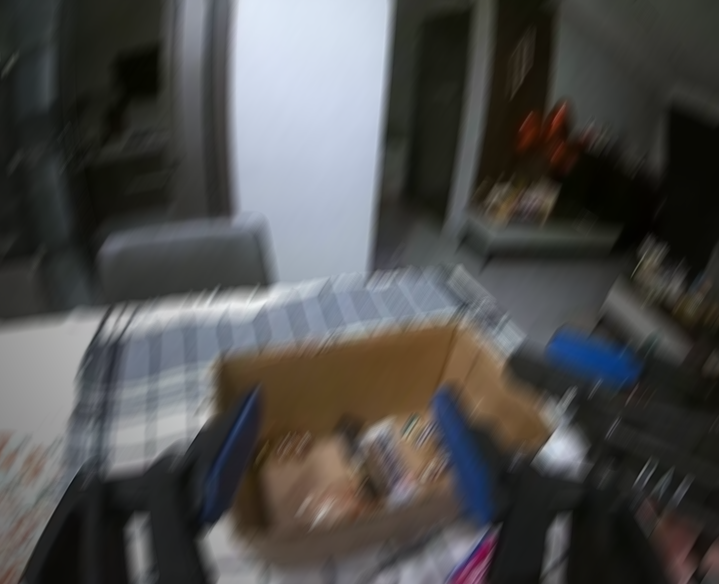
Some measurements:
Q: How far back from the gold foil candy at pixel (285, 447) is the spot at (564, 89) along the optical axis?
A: 169.0 cm
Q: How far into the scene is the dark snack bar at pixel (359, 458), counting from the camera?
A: 29.9 cm
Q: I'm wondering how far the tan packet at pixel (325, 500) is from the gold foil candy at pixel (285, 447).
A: 8.8 cm
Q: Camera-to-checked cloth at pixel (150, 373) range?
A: 39.2 cm
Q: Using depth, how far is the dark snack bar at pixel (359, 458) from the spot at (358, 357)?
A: 11.1 cm
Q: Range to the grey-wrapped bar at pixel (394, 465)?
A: 30.2 cm
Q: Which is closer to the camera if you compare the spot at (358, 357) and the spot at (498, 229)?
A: the spot at (358, 357)
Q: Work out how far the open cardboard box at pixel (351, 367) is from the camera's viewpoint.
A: 28.7 cm
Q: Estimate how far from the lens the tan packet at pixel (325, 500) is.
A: 24.5 cm
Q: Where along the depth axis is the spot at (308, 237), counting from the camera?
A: 138.9 cm
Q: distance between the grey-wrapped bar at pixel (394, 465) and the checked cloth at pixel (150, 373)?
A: 35.8 cm
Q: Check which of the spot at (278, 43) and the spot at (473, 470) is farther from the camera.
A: the spot at (278, 43)
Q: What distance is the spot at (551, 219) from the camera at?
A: 234.4 cm
